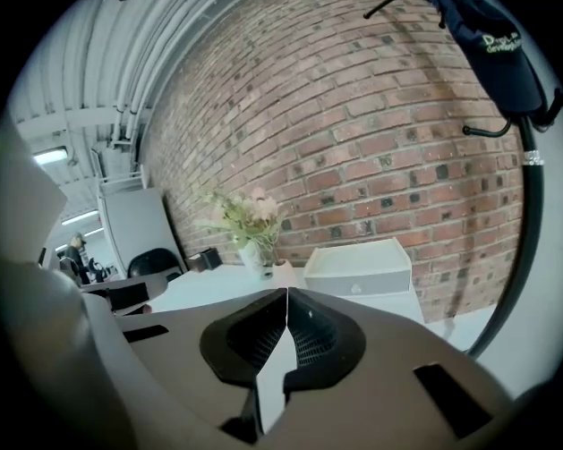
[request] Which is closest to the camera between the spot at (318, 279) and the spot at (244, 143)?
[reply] Pretty sure it's the spot at (318, 279).
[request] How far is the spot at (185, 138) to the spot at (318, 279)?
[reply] It comes to 106.7 cm.
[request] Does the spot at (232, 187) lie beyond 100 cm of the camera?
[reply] No
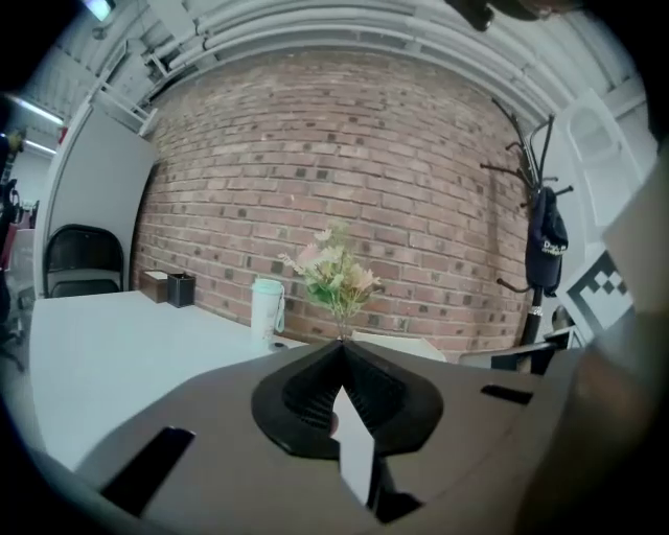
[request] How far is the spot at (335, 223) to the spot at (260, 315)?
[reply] It comes to 36.7 cm.
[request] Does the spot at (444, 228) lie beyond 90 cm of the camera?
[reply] No
